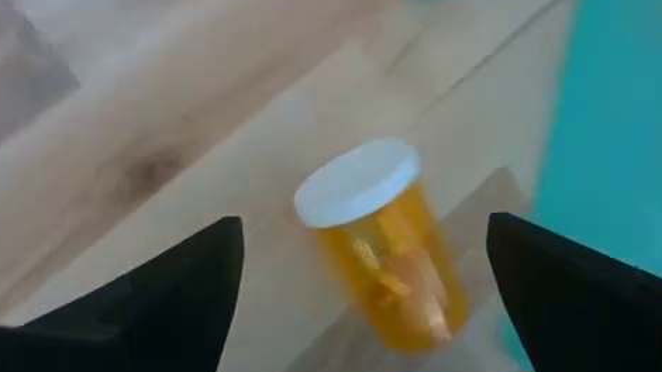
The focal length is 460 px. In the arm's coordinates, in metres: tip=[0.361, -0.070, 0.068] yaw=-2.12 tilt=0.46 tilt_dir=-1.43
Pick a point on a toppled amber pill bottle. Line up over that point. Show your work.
Toppled amber pill bottle: at (385, 245)
Going straight down, the gripper lands at: (280, 193)
Offset right in the image ≈ 0.024 m
Offset up in the image ≈ -0.013 m
Image right, in the arm's axes = (cos(yaw), sin(yaw)) = (cos(-2.12), sin(-2.12)) = (-0.522, -0.853)
Image up, in the arm's axes = (-sin(yaw), cos(yaw)) = (0.853, -0.522)
Move = offset right × image right + offset up × image up = 0.024 × (-0.522, -0.853) + (-0.013) × (0.853, -0.522) = (-0.024, -0.014) m
Target = tip + move = (0.361, -0.070) + (-0.024, -0.014) = (0.337, -0.084) m
Distance to move = √((-0.024)² + (-0.014)²) = 0.028 m
Lined up to begin with (within 0.02 m)? 0.028 ≥ 0.02, so no
